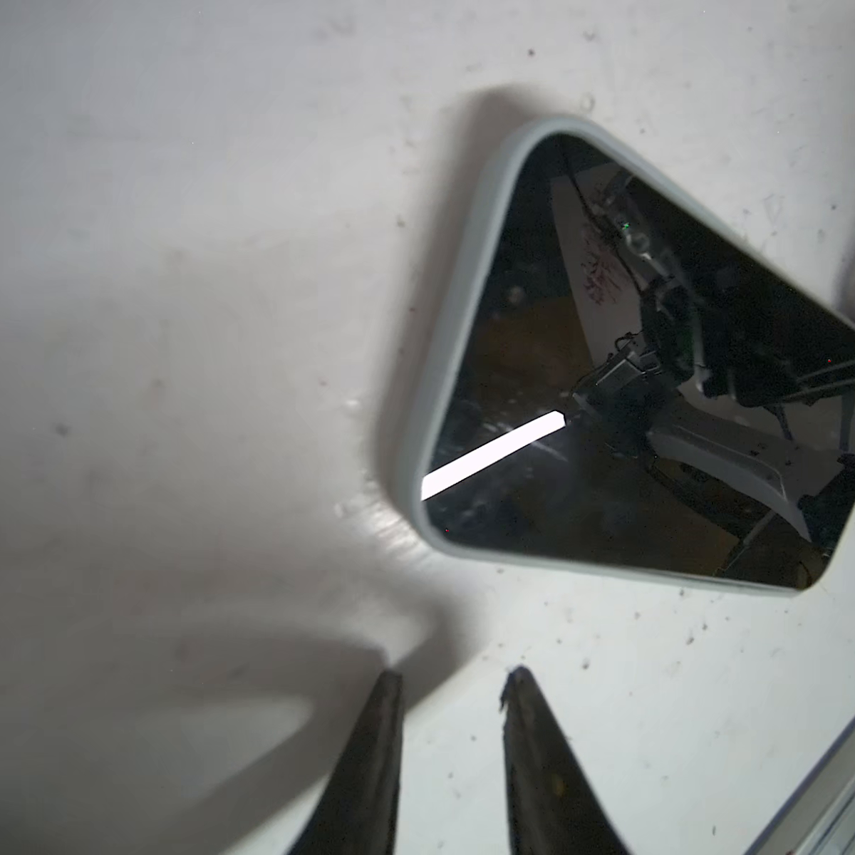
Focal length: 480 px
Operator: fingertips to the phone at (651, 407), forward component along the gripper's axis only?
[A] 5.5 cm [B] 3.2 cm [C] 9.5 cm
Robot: [B]
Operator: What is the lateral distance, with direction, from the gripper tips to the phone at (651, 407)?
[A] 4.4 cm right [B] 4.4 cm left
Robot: [A]
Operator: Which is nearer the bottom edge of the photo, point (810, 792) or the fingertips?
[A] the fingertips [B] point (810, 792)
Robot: [B]
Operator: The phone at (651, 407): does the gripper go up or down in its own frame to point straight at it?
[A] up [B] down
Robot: [A]
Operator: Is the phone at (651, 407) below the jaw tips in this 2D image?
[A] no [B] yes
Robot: [A]
